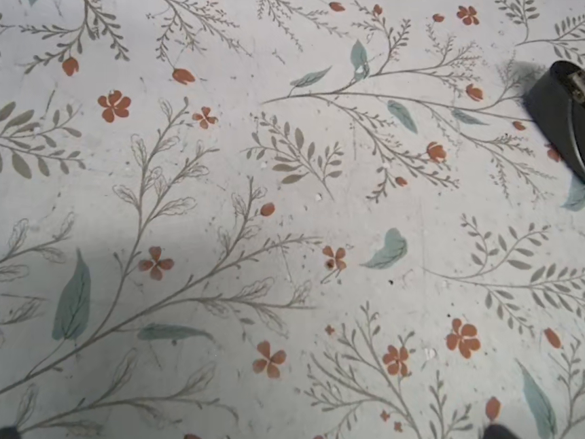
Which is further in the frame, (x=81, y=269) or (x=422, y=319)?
(x=422, y=319)

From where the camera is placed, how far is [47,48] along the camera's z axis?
0.220m

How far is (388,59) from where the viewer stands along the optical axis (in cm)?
27.7

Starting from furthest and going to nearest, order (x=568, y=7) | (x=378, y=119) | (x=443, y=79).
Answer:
1. (x=568, y=7)
2. (x=443, y=79)
3. (x=378, y=119)

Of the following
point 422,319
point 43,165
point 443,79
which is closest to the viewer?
point 43,165

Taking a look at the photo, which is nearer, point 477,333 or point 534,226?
point 477,333

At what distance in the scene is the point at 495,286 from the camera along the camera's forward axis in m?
0.241

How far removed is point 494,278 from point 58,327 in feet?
0.671

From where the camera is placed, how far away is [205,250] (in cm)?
20.7

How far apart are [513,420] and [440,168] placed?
0.386ft

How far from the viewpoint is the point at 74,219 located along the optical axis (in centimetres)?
19.5

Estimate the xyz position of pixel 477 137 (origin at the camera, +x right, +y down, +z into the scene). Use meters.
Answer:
(0.105, -0.045, 0.274)

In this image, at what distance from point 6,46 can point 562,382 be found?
1.019 ft

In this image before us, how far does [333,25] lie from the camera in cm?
27.6

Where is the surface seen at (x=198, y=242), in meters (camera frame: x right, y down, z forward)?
(-0.044, 0.009, 0.207)

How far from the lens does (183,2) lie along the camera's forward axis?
9.95 inches

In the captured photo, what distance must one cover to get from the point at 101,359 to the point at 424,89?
0.723 ft

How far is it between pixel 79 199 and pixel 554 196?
0.253 meters

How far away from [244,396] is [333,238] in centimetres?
7.9

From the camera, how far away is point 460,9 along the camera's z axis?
0.310 m

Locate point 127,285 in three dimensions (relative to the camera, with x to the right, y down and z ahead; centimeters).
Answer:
(-7.1, 2.6, 19.2)

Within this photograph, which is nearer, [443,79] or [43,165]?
[43,165]

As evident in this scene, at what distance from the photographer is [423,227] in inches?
9.54
